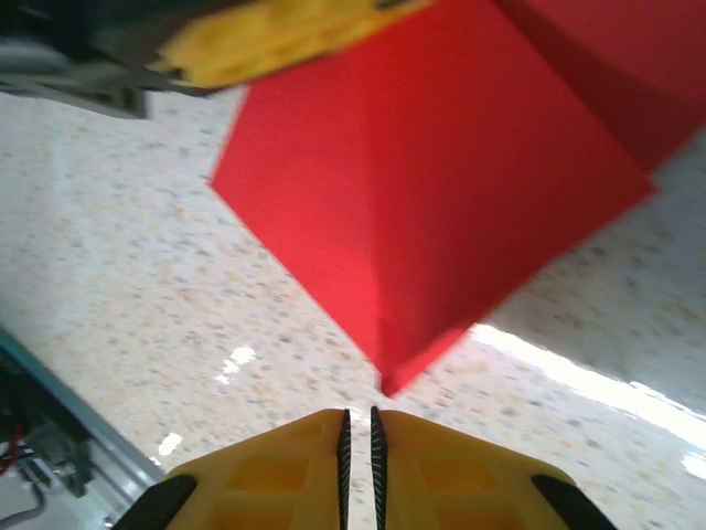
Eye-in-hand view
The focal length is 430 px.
- Checking: how far is the surface at (x=340, y=449) from my camera right now (inches)?
- Approximately 2.9 inches.
- Checking: how far is the surface at (x=359, y=293) from my camera right now (inches)?
- Approximately 5.1 inches.
- Checking: how far is the surface at (x=444, y=138) from my camera right now (inches)?
- Approximately 4.0 inches.
- Checking: how far is the surface at (x=514, y=483) from my camera right now (inches)?
- Approximately 2.4 inches.
- Checking: how far is the surface at (x=59, y=399) from my camera right now (inches)?
- Approximately 11.8 inches.
